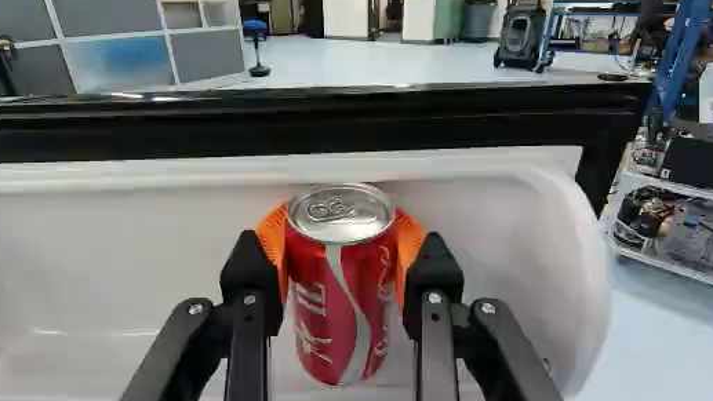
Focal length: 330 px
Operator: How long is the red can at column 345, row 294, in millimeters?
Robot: 97
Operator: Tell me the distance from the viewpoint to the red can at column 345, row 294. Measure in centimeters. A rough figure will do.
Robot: 14
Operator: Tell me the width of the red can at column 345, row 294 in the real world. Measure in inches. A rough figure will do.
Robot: 2
